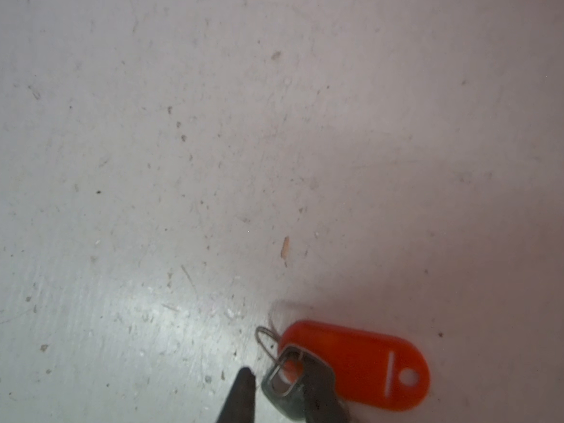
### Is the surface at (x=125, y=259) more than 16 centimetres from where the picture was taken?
Nope

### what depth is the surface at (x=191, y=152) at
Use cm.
~11.8 centimetres

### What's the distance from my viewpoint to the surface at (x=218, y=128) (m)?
~0.116 metres

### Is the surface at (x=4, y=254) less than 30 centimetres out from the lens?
Yep

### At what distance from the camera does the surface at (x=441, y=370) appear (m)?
~0.105 metres

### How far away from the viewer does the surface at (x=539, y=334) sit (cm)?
~9.9 centimetres

